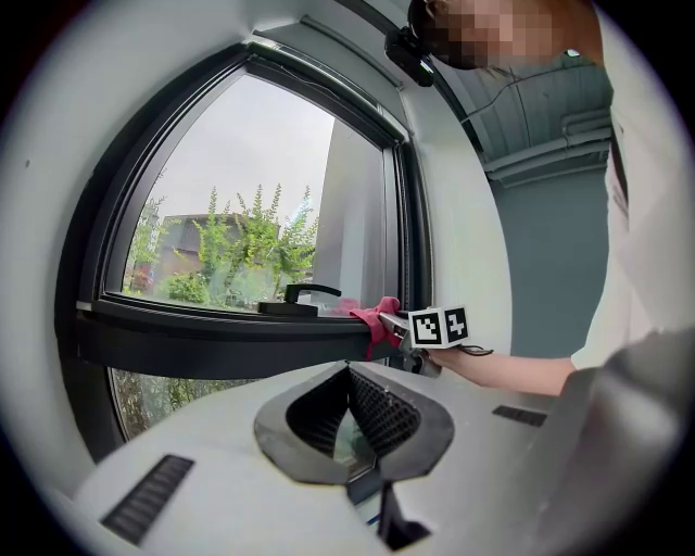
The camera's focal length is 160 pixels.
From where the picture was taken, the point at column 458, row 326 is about 9 inches away.
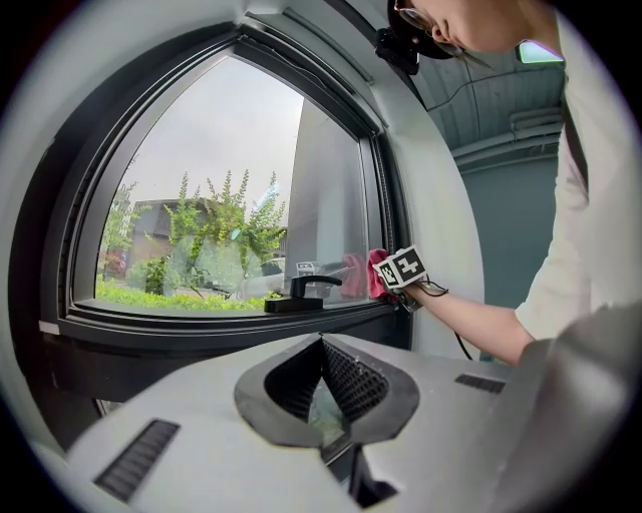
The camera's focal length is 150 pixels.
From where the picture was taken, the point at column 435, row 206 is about 17 inches away.
